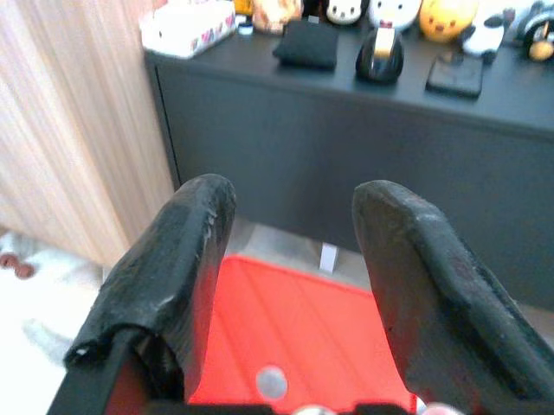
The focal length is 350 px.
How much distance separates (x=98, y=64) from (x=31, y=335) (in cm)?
64.7

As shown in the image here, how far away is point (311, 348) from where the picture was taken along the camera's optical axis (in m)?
0.35

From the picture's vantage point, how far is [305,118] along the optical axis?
558 mm

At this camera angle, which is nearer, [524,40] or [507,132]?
[507,132]

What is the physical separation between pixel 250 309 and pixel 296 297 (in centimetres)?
5.3

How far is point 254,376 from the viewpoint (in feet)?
1.07

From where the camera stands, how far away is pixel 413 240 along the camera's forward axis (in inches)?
2.59

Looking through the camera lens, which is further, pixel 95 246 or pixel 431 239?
pixel 95 246

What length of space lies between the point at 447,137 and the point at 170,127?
0.49 m

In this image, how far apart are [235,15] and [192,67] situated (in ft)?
0.59

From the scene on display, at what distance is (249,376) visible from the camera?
32.5 centimetres

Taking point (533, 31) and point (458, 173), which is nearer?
point (458, 173)

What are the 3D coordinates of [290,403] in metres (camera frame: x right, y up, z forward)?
(0.014, -0.180, 0.308)

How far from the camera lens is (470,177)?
0.51 metres

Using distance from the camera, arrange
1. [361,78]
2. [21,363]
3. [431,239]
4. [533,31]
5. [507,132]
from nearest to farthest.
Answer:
[431,239], [507,132], [361,78], [533,31], [21,363]

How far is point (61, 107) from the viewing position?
50.9 cm

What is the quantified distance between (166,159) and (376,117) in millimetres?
440

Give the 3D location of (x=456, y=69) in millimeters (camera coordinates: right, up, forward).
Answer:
(287, 207, 549)

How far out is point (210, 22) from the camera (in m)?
0.60

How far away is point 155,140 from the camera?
688mm

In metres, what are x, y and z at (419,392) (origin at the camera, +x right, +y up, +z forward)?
(0.029, -0.038, 0.069)

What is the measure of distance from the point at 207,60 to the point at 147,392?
58.9 cm

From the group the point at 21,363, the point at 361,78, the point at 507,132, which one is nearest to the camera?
the point at 507,132
